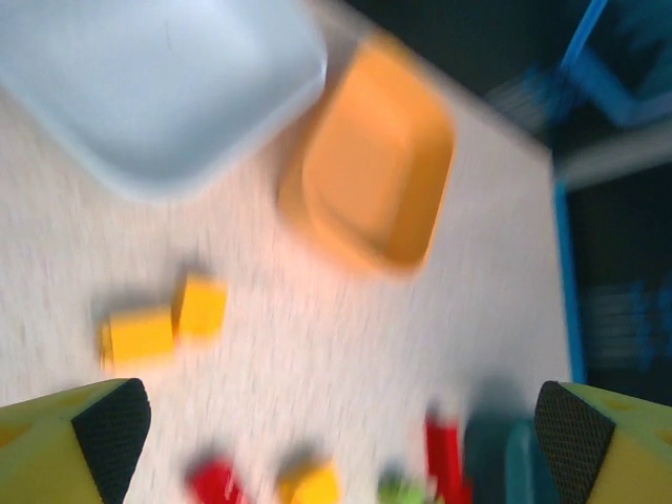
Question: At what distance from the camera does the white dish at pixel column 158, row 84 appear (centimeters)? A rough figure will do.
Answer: I'd estimate 34 centimeters.

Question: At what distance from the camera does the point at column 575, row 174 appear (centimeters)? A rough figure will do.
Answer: I'd estimate 79 centimeters.

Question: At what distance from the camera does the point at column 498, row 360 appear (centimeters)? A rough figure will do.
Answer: I'd estimate 56 centimeters.

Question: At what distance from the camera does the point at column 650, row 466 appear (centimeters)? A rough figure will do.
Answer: I'd estimate 6 centimeters.

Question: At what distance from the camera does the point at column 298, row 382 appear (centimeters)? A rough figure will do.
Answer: I'd estimate 37 centimeters.

